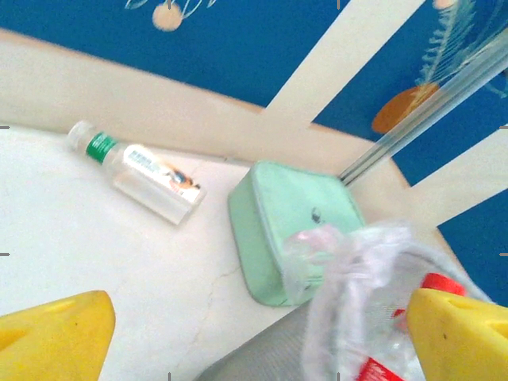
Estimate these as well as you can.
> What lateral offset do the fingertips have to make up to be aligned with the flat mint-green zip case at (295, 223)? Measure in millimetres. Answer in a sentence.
Measured sideways from the fingers, the position of the flat mint-green zip case at (295, 223) is 62 mm right.
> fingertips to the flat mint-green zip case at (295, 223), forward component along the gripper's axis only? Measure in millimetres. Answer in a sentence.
Along where the gripper points, the separation between its tips and the flat mint-green zip case at (295, 223) is 360 mm.
